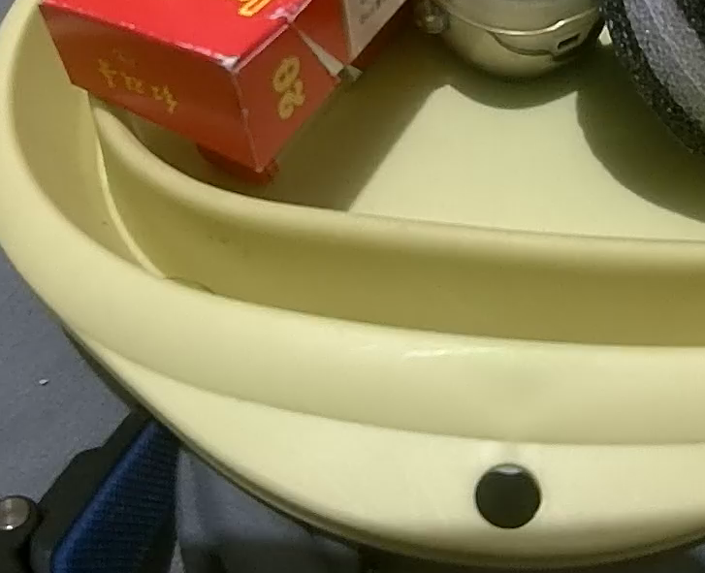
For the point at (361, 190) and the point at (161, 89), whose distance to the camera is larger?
The point at (361, 190) lies farther out.
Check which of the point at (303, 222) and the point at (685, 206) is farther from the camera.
Farther: the point at (685, 206)
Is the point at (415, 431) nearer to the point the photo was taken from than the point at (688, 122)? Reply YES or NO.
YES
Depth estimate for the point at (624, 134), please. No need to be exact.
Somewhere near 11 cm.
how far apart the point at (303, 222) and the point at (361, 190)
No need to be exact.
About 4 cm.
